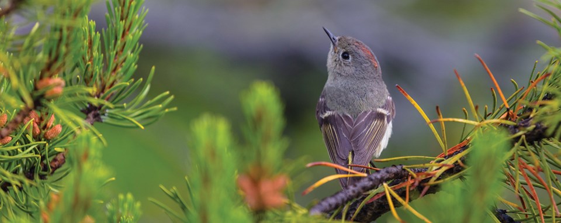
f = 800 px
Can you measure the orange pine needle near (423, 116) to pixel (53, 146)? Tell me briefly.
~0.210 m
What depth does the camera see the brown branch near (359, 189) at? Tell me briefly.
0.414 m or so.
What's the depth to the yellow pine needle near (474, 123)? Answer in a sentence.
The depth is 0.439 m.
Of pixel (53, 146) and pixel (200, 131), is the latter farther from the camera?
no
